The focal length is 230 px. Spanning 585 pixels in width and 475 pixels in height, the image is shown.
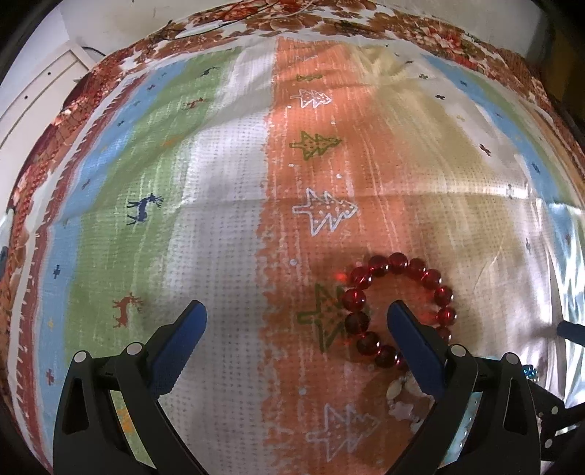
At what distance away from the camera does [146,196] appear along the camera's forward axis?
6.08 inches

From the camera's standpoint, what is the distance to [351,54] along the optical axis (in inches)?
10.35

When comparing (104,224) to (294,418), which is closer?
(294,418)

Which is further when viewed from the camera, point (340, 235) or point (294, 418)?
point (340, 235)

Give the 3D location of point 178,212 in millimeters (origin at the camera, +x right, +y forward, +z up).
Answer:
(-86, 147, 21)

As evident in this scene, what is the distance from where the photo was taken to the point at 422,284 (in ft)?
0.396

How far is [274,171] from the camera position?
160 mm

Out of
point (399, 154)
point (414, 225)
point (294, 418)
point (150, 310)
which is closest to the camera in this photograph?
point (294, 418)

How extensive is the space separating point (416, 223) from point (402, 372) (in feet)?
0.317

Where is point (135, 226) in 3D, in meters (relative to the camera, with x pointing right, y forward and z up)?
(-0.127, 0.143, 0.012)

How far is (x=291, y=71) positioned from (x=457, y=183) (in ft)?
0.788

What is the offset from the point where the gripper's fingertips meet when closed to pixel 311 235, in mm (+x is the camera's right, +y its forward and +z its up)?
(10, 7, 38)

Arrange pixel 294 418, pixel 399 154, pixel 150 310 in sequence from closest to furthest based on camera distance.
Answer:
pixel 294 418, pixel 150 310, pixel 399 154

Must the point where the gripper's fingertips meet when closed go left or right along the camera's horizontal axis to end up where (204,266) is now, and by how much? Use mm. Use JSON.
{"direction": "left", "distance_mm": 56}

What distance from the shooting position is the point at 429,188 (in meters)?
0.149

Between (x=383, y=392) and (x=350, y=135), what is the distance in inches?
7.57

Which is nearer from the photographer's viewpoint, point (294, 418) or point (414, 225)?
point (294, 418)

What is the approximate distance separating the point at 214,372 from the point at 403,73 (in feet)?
1.361

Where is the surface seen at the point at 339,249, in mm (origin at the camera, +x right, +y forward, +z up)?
(26, 133, -5)

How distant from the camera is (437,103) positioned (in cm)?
20.6

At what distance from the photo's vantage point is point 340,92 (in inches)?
8.20

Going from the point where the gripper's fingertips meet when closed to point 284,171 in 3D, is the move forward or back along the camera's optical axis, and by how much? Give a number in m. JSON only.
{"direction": "forward", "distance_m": 0.029}

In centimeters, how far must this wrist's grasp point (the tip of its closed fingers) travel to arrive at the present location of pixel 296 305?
1.1

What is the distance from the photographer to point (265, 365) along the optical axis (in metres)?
0.105

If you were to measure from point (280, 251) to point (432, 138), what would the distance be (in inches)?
7.17

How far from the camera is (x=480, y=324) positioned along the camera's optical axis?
0.105 metres

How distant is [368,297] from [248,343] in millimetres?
72
